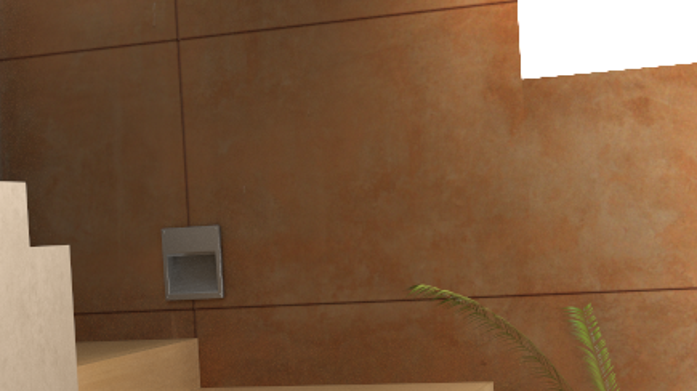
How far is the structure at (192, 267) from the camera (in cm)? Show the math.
Endpoints: (192, 226), (192, 300)
Physical size ~ 27.0 cm
Size in the image = 300 - 226 = 74 px
Focal length ~ 1420 px
Distance = focal length * physical size / size in the image = 1420 * 27.0 / 74 = 518.1 cm
